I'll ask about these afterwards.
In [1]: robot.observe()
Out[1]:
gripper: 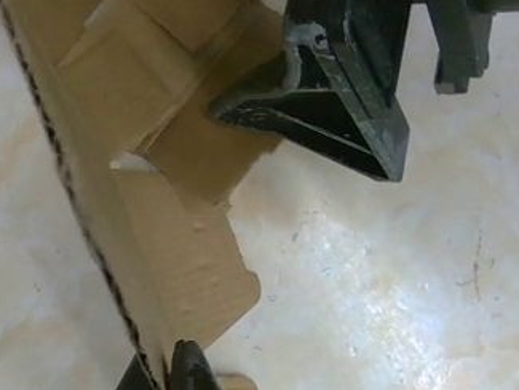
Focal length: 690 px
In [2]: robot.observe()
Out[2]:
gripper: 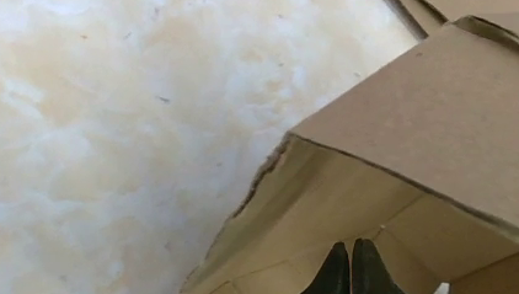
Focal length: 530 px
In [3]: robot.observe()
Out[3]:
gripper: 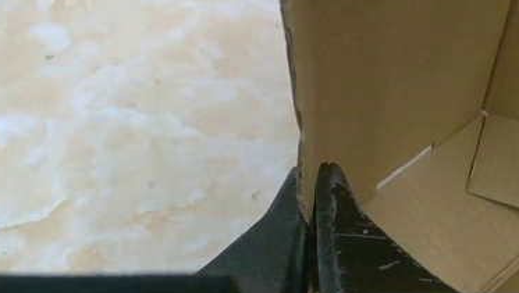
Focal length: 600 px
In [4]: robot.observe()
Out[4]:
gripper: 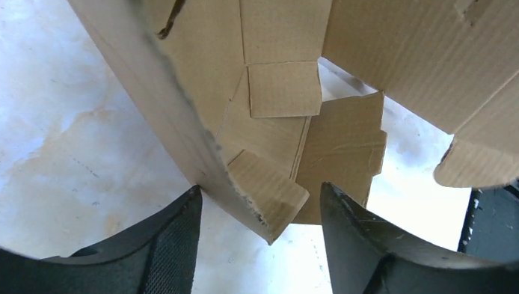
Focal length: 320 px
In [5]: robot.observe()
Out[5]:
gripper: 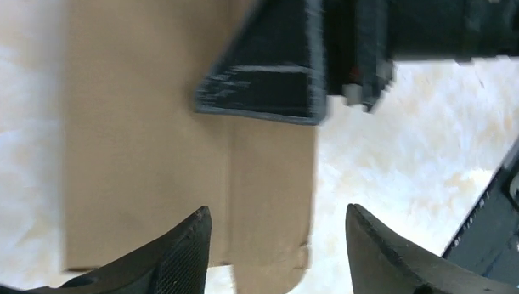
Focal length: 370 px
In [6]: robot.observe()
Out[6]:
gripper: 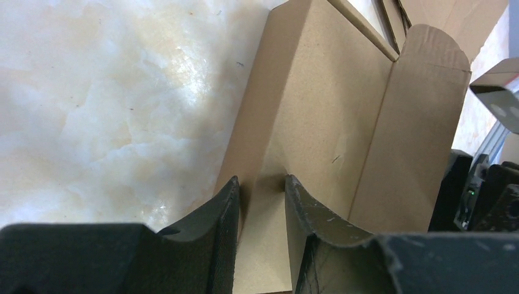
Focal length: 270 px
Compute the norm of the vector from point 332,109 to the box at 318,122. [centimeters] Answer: 1.4
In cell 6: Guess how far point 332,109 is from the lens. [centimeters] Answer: 16.3
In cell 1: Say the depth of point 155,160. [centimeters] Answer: 29.5
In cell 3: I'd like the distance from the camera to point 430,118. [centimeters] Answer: 20.7
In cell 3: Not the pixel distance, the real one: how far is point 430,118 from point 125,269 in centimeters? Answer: 12.2
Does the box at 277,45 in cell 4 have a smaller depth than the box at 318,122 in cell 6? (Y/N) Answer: N
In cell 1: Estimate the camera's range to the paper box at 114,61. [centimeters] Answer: 29.6
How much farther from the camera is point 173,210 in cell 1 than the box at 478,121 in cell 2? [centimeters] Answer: 20.6
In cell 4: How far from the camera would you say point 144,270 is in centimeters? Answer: 7.0
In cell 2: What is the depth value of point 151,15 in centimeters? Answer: 27.0
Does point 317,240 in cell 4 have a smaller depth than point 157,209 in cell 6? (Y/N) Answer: N
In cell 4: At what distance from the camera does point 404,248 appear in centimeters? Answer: 7.6
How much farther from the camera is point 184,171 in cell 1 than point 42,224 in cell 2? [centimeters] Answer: 7.0
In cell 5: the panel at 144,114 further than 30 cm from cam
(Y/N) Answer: N
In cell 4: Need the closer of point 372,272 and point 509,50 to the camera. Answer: point 372,272
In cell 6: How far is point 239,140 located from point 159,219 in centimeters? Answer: 7.0
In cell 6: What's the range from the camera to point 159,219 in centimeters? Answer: 16.3
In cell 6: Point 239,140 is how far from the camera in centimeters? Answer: 16.7
